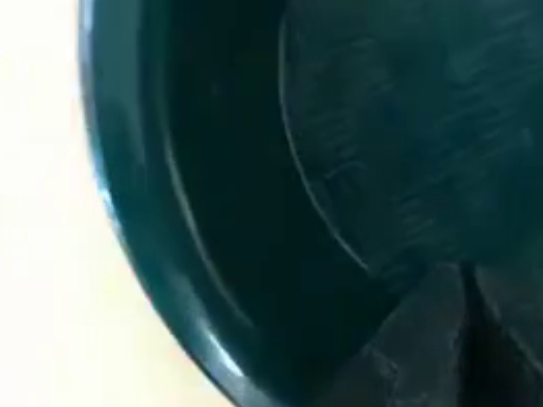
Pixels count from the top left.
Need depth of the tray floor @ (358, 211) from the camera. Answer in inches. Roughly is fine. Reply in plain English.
4 in or so.
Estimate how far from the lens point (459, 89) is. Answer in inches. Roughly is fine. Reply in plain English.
It's about 4 in away.
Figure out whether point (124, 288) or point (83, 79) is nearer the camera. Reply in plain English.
Closer: point (83, 79)
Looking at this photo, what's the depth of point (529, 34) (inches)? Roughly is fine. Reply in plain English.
Looks like 4 in.
